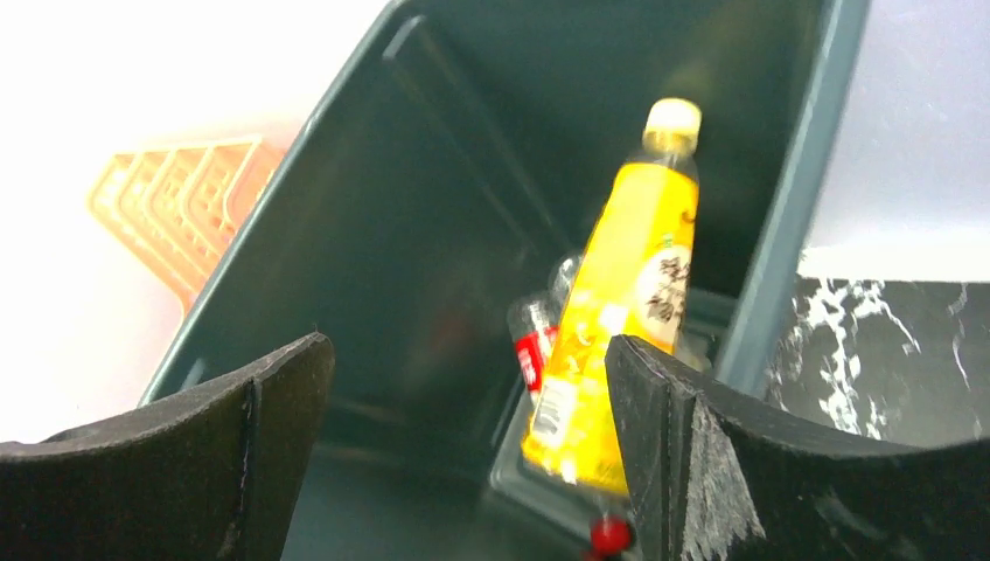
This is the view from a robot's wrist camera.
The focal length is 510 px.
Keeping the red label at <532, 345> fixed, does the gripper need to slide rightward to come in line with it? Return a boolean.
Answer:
True
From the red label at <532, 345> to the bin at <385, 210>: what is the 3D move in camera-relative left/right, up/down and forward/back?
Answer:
11.2 cm left, 10.8 cm up, 10.5 cm back
